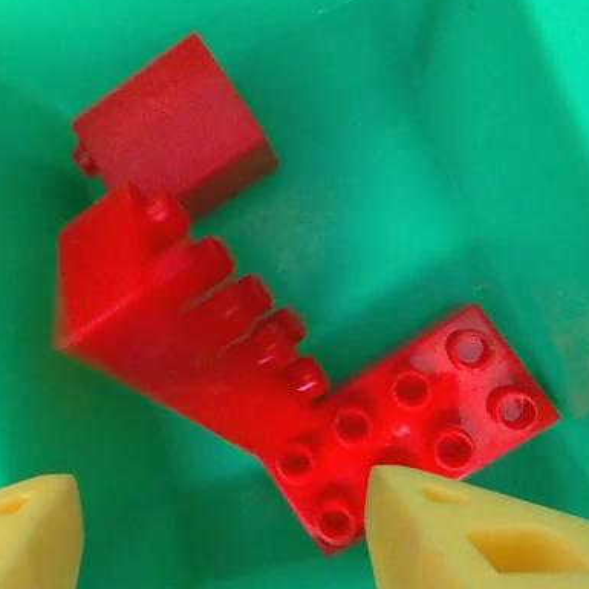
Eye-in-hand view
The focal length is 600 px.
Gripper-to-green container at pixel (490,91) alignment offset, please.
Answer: 50 mm to the right, 55 mm up
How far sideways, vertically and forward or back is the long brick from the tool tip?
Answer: 10 mm to the left, 18 mm up, 26 mm forward
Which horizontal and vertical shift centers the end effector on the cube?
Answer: 10 mm to the left, 41 mm up
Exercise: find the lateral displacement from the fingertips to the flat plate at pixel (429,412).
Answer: 49 mm to the right
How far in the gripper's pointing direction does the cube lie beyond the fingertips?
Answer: 71 mm
